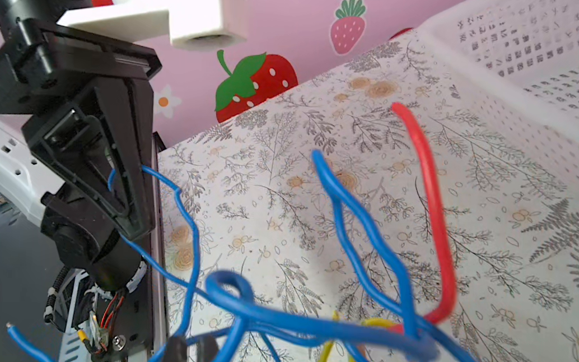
### Depth reading at the surface at (335, 1), in centimeters? Digits only.
67.4

### Which of the surface at (7, 153) and the surface at (17, 263) is at the front, depth-wise?
surface at (7, 153)

### what is distance between the surface at (533, 223) and the surface at (355, 192)
Report lengths in centimeters. Digits only.
15.0

### quick check: the surface at (490, 138) or the surface at (104, 111) closer to cam?
surface at (104, 111)

### In this picture, how far from the camera is the surface at (533, 223), in centimeters? Digits only.
38.9

### Give the depth of the surface at (355, 192) relative to the camera. Report lengths in centimeters. Digits only.
46.2

### Checking: how far is the surface at (335, 1) from the surface at (17, 263), in centimeters? Digits only.
67.1

### Kindly provide the distance between the surface at (104, 111) and the surface at (7, 153). Report lengths in centimeters. Digits only.
24.9

